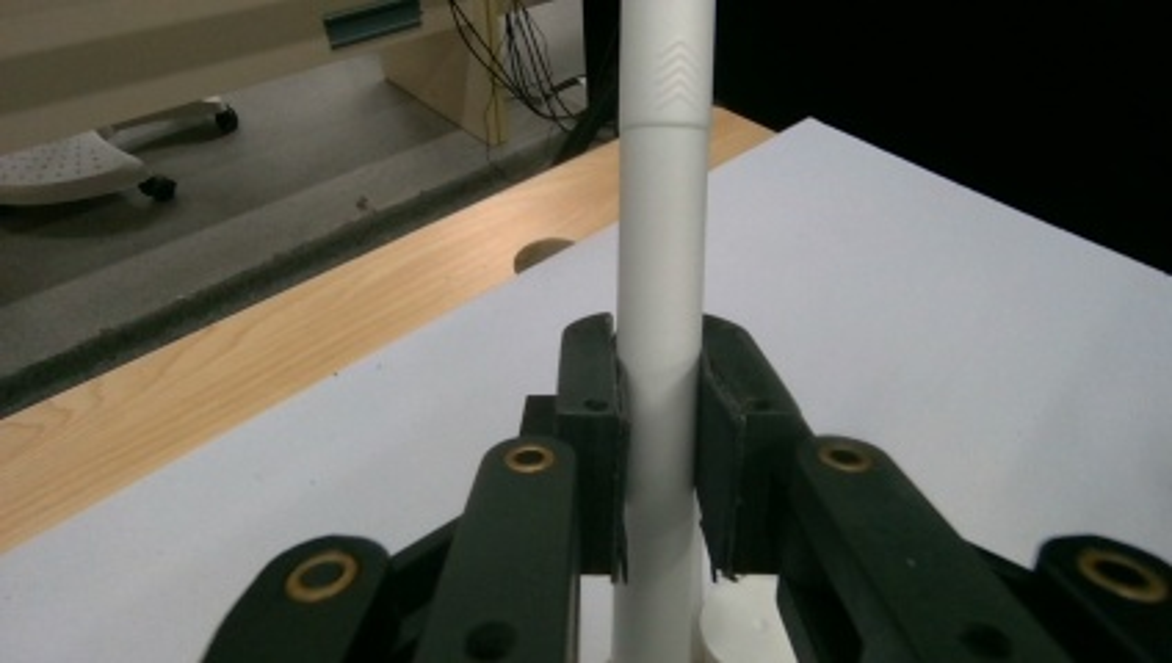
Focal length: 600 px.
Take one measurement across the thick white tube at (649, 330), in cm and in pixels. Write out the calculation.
Physical span ≈ 1.3 cm
Endpoints: (616, 330), (699, 332)
Apparent span = √((699 - 616)² + (332 - 330)²) = 83 px
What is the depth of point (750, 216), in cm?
38.2
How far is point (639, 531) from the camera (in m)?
0.095
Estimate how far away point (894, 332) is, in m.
0.314
